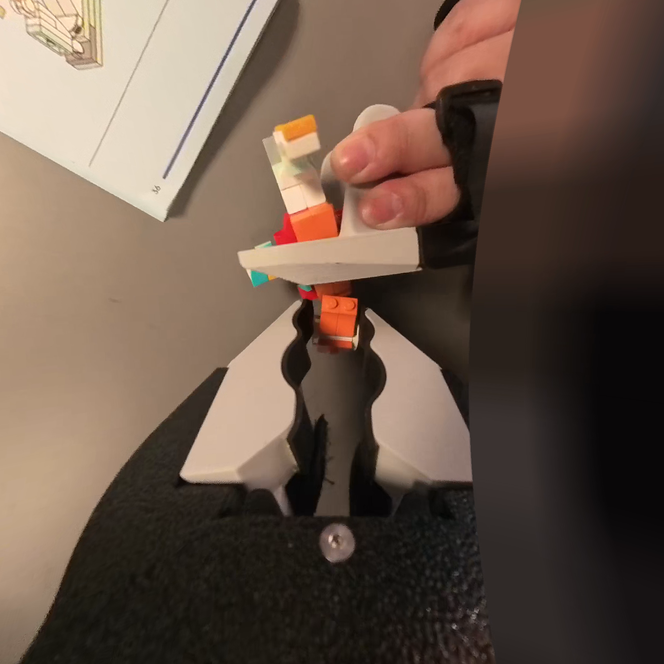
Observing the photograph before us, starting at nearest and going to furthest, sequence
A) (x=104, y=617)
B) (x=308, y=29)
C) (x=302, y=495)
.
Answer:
(x=104, y=617)
(x=308, y=29)
(x=302, y=495)

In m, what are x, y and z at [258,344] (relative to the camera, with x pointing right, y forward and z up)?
(-0.026, 0.104, -0.005)

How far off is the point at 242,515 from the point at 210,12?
0.18m

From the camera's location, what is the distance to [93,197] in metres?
0.13

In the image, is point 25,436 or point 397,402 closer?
point 397,402

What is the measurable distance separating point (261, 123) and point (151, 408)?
157 mm

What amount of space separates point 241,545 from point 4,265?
0.15 meters

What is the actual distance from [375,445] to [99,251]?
14.5 cm

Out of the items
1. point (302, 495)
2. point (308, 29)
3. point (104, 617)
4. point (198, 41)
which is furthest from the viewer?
point (302, 495)

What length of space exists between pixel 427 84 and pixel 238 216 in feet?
0.34

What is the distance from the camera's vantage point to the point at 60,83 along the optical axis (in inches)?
4.53

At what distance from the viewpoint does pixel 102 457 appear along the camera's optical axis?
0.15 meters

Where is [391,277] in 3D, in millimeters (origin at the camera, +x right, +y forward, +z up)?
(43, 207, 38)

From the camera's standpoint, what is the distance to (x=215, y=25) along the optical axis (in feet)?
0.42

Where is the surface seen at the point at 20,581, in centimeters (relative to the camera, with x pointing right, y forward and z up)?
(-15.3, 14.3, -12.3)

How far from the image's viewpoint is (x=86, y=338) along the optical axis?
13.7 cm

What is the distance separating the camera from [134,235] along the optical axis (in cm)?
13.8

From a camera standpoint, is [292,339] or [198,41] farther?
[198,41]

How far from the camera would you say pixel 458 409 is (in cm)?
7.9

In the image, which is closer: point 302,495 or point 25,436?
point 25,436

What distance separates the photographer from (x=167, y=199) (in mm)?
137

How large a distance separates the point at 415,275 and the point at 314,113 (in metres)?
0.12

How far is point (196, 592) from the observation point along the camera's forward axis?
4.3cm
